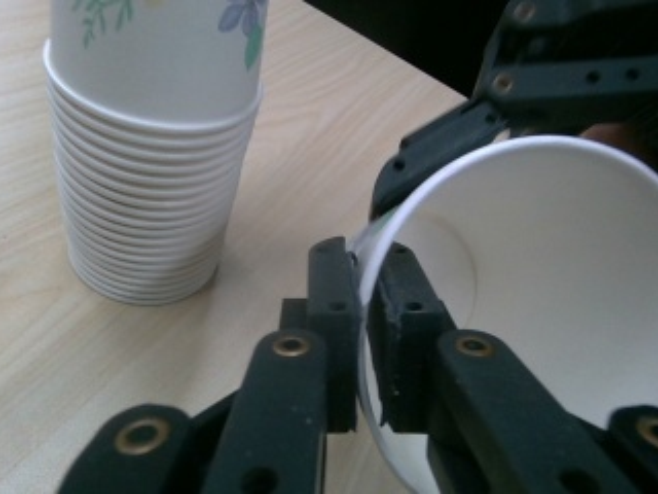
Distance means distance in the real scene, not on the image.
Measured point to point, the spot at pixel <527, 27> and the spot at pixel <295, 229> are 16.9 centimetres apart.
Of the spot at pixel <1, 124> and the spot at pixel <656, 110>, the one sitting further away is the spot at pixel <1, 124>.
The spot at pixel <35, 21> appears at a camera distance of 31.5 centimetres.
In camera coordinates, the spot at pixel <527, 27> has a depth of 12.8 centimetres.
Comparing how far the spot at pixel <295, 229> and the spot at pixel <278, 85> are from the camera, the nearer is the spot at pixel <295, 229>.
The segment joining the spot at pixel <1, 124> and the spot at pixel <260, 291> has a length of 17.6 centimetres.
